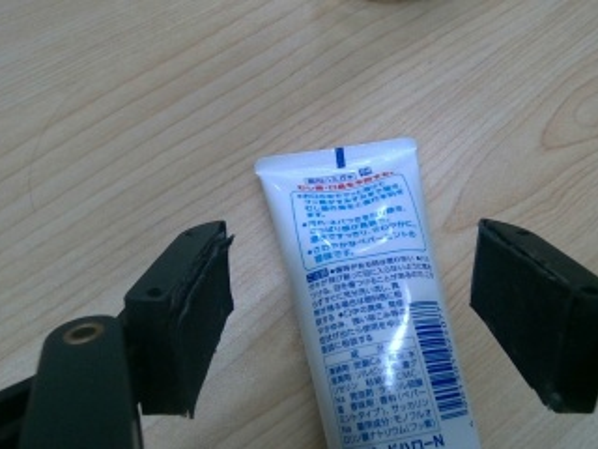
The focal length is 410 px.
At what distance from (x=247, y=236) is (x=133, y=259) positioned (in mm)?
43

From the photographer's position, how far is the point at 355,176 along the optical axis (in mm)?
153

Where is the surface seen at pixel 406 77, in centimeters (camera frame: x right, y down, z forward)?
(4.7, -6.4, 17.5)

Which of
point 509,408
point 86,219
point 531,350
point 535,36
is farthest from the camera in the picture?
point 535,36

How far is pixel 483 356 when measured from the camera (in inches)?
5.49

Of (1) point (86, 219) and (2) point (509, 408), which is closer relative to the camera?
(2) point (509, 408)

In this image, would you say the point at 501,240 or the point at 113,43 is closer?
the point at 501,240

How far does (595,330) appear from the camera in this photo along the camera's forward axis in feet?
0.22

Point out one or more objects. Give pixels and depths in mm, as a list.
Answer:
- white printed plastic tube (367, 300): 121 mm

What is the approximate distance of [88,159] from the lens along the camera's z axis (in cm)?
16.7

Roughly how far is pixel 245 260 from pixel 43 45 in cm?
13.8

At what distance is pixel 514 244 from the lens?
83 millimetres

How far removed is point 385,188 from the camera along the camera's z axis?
0.14m

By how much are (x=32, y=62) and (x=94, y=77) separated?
3.0 cm

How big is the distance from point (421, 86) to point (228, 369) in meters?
0.14

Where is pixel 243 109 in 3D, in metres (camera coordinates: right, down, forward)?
(-0.023, -0.049, 0.172)

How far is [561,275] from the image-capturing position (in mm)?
70

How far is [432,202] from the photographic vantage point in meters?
0.16
